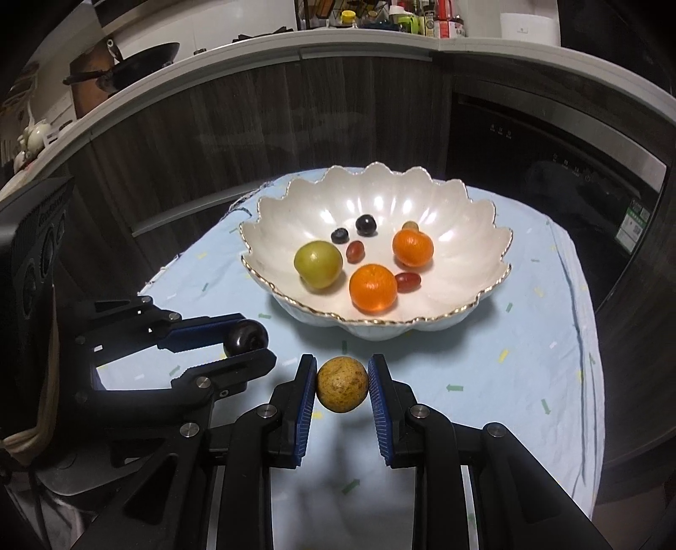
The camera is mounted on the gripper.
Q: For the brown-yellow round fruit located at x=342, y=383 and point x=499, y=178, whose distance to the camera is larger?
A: Point x=499, y=178
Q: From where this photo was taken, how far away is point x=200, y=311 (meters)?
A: 0.267 meters
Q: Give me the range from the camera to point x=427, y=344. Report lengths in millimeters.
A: 221 millimeters
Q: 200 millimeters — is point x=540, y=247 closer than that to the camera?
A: No
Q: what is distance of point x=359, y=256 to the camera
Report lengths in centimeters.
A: 28.9 centimeters
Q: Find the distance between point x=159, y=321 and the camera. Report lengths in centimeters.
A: 12.2 centimeters
